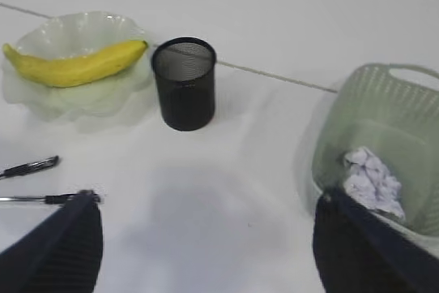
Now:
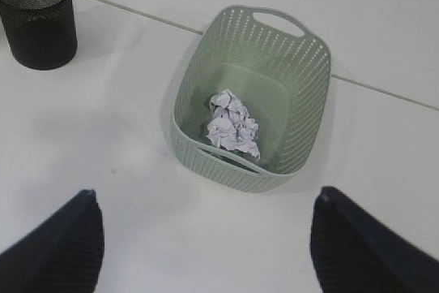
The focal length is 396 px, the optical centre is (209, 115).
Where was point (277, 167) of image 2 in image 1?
[423, 228]
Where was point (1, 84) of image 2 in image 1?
[154, 144]
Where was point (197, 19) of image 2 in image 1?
[328, 78]
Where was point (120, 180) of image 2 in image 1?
[257, 235]
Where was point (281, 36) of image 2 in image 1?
[421, 90]
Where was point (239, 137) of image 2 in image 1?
[379, 196]
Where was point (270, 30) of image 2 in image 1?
[408, 85]
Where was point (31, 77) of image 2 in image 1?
[178, 137]
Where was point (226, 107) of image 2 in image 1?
[363, 164]
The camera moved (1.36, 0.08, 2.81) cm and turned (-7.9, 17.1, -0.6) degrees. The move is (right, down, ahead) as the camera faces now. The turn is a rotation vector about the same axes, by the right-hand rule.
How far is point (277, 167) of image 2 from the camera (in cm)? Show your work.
In image 1: (423, 228)
Lens distortion: small
Without the rotation = (423, 228) rotated by (7.9, -17.1, 0.6) degrees = (284, 164)
Shift in x = 284 - 277 = 7 px, too small to triangulate
Depth by eye ≈ 47.3 cm
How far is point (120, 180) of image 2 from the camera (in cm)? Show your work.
In image 1: (257, 235)
Lens distortion: small
Without the rotation = (257, 235) rotated by (7.9, -17.1, 0.6) degrees = (137, 178)
Shift in x = 137 - 120 = 17 px
Pixels from centre = 137 - 209 = -72 px
Depth = (focal length · move right - pixels from centre · move ahead) / shift = (396 · 1.36 - (-72) · 2.81) / 17 = (538.56 - (-202.32)) / 17 = 740.88 / 17 = 43.6 cm
